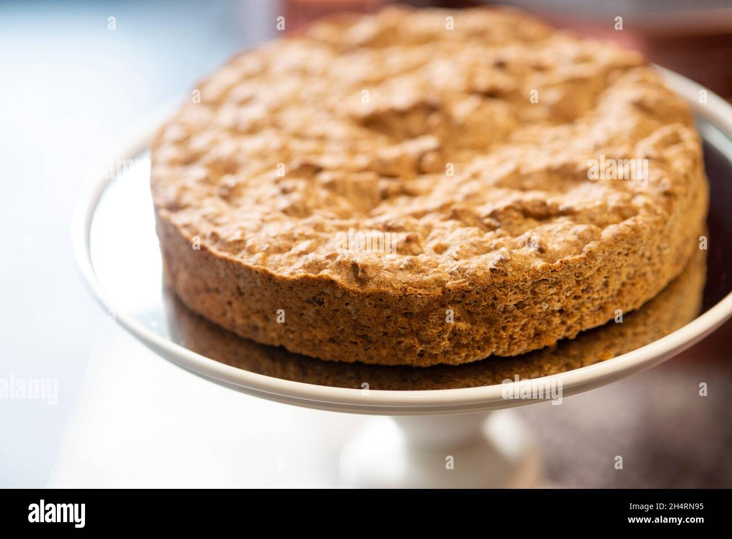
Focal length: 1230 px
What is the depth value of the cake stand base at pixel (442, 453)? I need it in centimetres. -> 59 cm
